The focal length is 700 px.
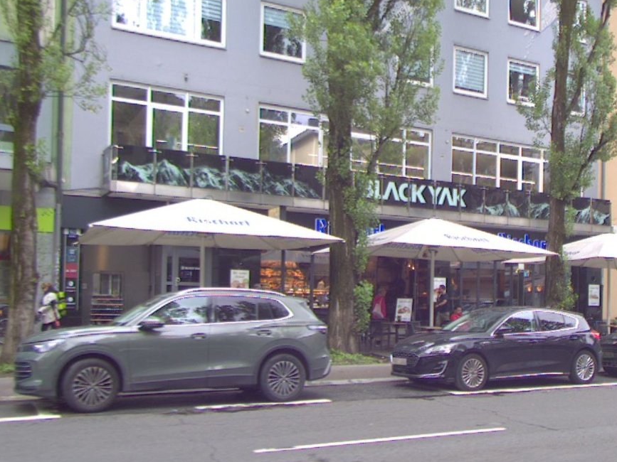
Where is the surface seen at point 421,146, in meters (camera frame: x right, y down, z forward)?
(4.12, -2.91, 25.26)

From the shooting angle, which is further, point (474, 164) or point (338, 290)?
point (474, 164)

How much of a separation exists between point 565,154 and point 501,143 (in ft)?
25.0

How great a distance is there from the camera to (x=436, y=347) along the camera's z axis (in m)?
11.6

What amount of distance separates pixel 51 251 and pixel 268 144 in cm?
1046

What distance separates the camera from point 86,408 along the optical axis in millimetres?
9365

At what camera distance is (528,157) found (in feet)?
87.6

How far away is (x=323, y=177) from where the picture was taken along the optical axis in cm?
1733

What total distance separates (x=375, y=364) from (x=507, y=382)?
130 inches

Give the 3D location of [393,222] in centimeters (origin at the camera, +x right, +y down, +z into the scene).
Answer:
(244, -25, 1992)

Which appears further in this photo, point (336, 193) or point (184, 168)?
point (184, 168)

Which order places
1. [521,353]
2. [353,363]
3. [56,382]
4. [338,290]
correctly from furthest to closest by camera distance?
[338,290]
[353,363]
[521,353]
[56,382]

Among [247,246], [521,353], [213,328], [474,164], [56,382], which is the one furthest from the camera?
[474,164]

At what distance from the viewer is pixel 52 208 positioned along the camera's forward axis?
64.9ft

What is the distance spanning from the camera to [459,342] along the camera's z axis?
11.7m

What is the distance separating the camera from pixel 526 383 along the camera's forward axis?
12.2 meters

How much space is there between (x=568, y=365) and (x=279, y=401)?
20.0 ft

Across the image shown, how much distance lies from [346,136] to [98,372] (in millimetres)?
9688

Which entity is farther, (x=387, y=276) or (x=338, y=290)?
(x=387, y=276)

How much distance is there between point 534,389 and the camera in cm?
1104

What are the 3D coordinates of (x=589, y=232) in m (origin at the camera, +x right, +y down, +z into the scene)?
(9.23, 0.02, 22.23)

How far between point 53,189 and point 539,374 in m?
13.7

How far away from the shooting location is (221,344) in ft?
33.3
